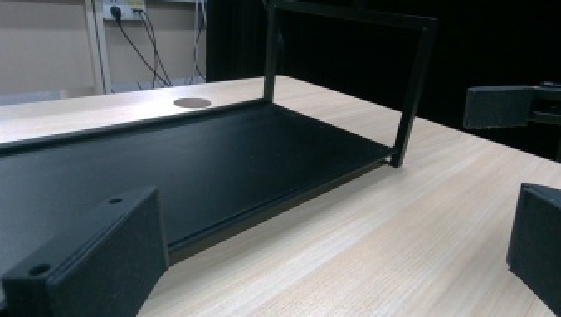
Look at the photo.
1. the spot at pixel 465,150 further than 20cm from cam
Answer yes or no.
yes
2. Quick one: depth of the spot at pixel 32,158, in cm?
26.8cm
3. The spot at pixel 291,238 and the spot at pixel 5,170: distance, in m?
0.195m
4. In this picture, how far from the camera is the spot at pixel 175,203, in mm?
228mm
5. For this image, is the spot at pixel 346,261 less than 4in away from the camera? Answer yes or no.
no
